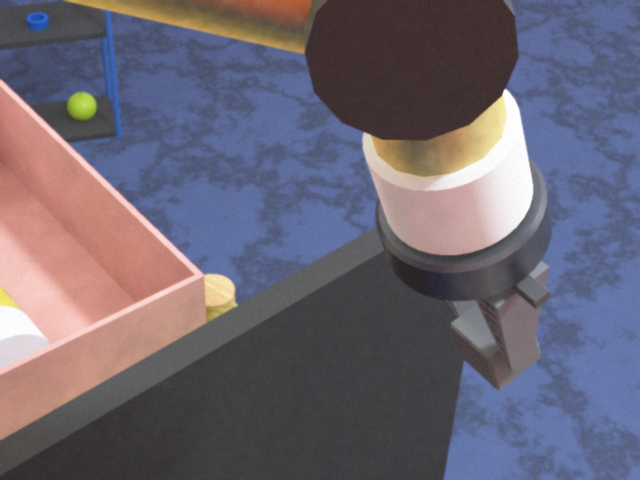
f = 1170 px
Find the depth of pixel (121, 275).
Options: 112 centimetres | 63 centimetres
112 centimetres
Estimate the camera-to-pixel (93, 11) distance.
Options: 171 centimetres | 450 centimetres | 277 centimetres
277 centimetres
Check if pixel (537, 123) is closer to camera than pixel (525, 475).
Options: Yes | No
No
